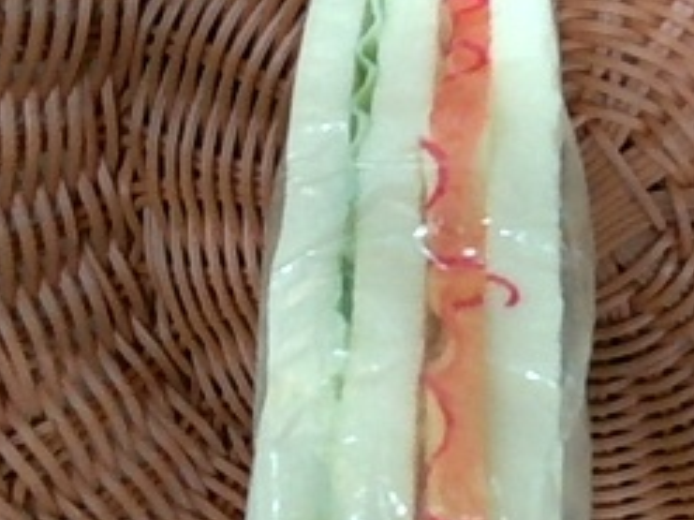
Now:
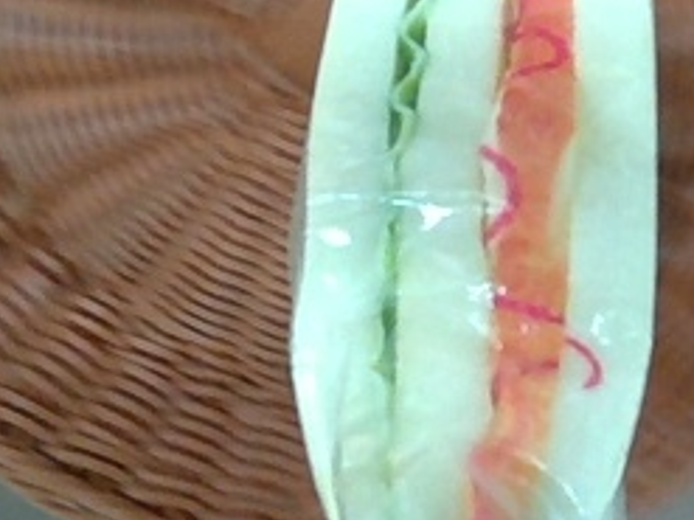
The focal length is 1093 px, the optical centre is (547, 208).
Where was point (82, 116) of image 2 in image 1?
[259, 250]
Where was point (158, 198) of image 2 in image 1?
hidden
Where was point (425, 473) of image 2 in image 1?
moved
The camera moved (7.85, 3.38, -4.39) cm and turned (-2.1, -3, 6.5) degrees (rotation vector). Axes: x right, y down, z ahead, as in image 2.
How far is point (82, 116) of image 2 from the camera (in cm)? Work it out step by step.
Same point in image 1: (259, 250)
Lens distortion: small
Without the rotation = (259, 250) rotated by (2.1, 3, -6.5) degrees = (324, 238)
Shift in x = 324 - 82 = 242 px
Pixels from centre = 324 - 547 = -223 px
Depth = (focal length * move right - pixels from centre * move ahead) / shift = (1093 * 7.85 - (-223) * (-4.39)) / 242 = (8580.05 - 978.97) / 242 = 7601.08 / 242 = 31.4 cm
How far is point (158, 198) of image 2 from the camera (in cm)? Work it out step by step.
Same point in image 1: hidden, so can't triangulate
Depth ≈ 31.6 cm
